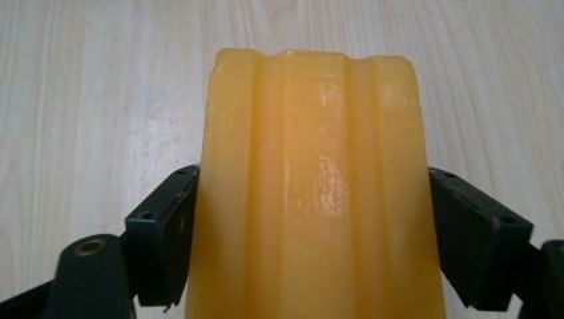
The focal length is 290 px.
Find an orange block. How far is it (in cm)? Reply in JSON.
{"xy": [314, 245], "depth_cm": 7.6}
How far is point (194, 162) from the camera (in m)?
0.184
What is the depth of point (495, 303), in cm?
6.7
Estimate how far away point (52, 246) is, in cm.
16.9
